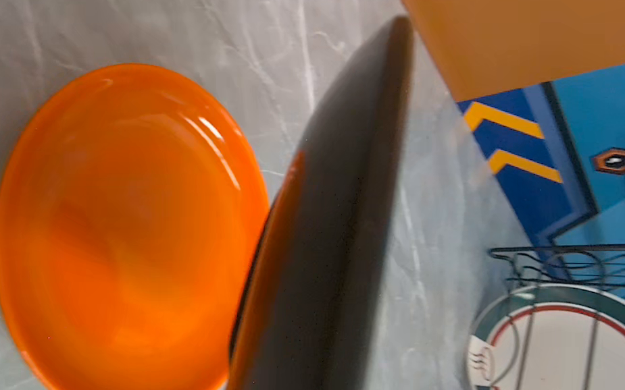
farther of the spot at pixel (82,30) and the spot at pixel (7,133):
the spot at pixel (82,30)
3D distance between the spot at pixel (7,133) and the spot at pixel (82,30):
63 millimetres
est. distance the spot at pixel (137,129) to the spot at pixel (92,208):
42 millimetres
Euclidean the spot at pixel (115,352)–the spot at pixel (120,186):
71 millimetres
